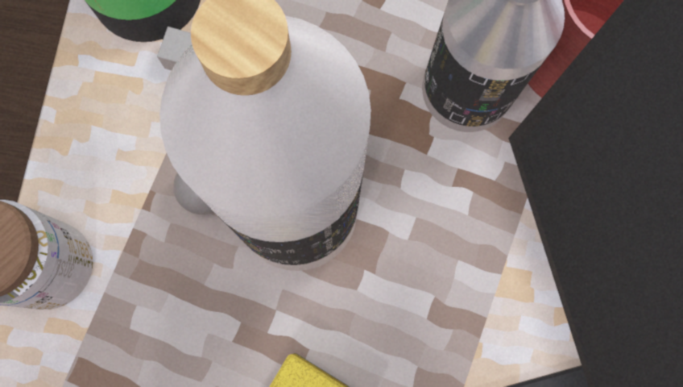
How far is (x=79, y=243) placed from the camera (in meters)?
0.491

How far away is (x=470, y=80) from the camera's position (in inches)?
17.32

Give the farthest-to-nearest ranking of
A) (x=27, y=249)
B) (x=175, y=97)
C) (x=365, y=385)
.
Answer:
(x=365, y=385) → (x=27, y=249) → (x=175, y=97)

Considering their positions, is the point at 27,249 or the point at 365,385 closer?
the point at 27,249

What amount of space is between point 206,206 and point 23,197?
0.479 ft

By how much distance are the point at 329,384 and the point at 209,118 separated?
259mm

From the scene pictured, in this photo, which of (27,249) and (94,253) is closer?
(27,249)

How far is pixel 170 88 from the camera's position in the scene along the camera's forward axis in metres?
0.285

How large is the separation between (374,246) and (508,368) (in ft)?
0.419

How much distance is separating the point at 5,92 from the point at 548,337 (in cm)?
123.0

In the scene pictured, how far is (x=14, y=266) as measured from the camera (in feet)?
1.343

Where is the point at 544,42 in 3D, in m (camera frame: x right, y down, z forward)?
(0.116, -0.086, 0.404)

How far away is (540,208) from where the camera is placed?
37.9cm

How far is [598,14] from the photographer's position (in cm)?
54.7

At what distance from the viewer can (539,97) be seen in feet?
1.777

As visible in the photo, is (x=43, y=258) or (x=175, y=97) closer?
(x=175, y=97)

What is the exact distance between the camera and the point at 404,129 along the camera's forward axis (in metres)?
0.536

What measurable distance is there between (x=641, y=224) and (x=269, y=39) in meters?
0.156

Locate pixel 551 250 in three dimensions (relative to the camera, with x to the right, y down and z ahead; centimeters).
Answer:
(11.2, 3.0, 37.9)

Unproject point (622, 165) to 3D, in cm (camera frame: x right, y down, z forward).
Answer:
(10.8, -1.1, 27.2)

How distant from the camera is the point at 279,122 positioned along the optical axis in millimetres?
249

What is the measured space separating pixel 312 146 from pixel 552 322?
1.028 feet

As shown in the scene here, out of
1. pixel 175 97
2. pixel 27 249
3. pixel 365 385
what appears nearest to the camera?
pixel 175 97
